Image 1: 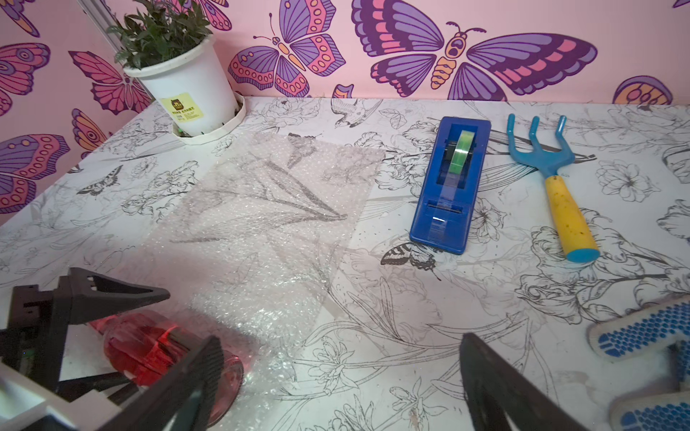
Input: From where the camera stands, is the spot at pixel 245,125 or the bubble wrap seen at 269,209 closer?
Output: bubble wrap seen at 269,209
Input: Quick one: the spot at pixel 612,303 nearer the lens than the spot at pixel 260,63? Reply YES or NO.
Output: YES
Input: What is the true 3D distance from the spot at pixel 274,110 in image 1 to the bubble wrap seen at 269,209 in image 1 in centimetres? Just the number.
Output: 26.7
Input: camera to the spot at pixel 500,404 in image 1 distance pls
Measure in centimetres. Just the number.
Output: 7.2
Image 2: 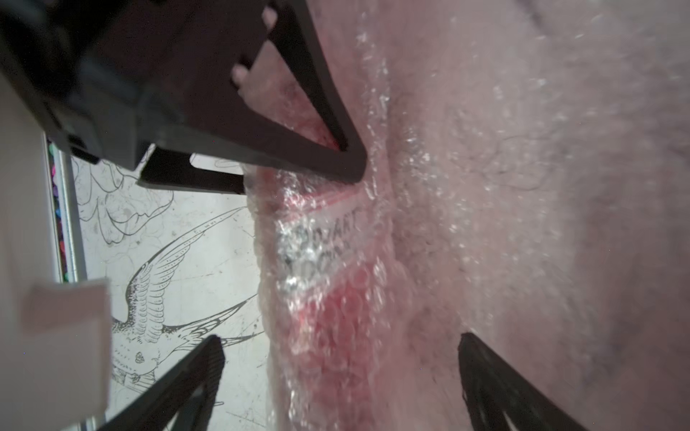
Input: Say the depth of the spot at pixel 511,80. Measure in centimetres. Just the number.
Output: 13.7
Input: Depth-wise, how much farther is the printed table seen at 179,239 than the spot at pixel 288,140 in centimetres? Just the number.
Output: 10.5
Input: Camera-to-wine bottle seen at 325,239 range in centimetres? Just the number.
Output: 10.6
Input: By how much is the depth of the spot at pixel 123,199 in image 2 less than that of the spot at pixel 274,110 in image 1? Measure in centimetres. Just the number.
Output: 33.9
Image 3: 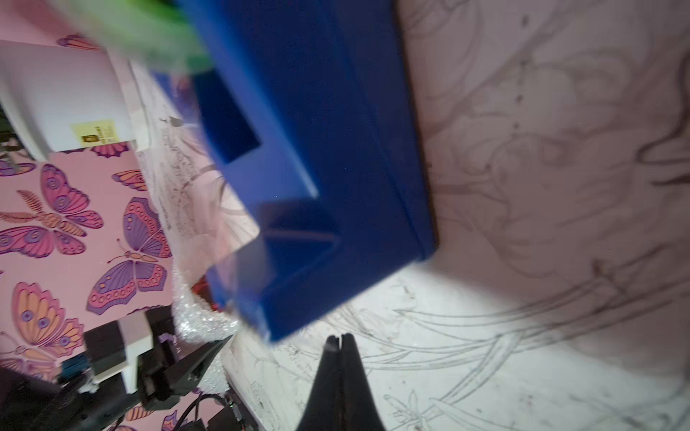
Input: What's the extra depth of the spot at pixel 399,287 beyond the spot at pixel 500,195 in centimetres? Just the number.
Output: 4.0
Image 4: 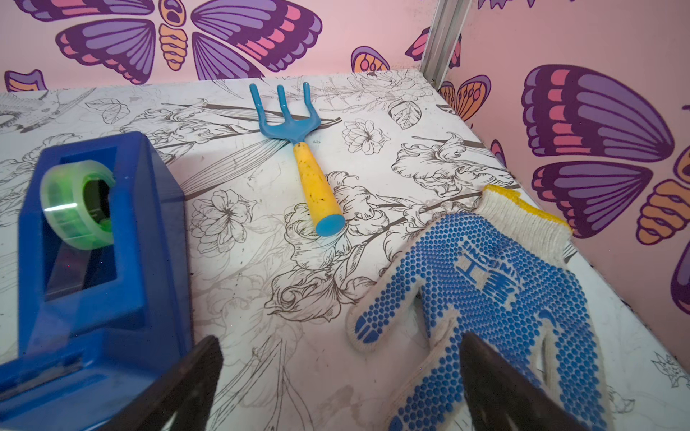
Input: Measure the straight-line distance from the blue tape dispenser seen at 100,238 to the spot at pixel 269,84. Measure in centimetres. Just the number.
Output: 29.1
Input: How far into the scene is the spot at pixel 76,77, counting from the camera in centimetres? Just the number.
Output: 34.0
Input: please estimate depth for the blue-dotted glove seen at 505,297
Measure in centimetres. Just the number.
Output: 17.4
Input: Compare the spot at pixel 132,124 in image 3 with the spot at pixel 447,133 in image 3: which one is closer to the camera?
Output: spot at pixel 447,133 in image 3
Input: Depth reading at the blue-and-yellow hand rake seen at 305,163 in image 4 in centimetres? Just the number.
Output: 22.8
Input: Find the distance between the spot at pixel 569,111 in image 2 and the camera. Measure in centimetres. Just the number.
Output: 13.0
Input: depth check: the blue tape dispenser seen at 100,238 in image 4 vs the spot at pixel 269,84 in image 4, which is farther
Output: spot at pixel 269,84 in image 4
